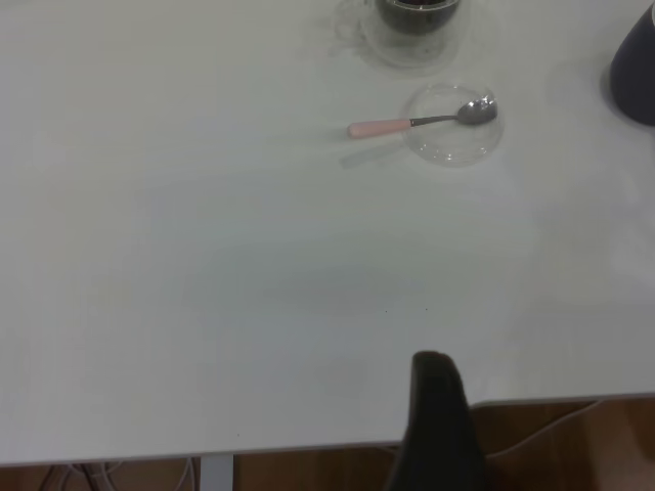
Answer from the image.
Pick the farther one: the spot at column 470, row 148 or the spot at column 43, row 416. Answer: the spot at column 470, row 148
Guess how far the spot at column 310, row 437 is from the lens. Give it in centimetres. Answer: roughly 45.3 cm
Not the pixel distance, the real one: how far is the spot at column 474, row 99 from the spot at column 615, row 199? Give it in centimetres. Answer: roughly 15.1 cm
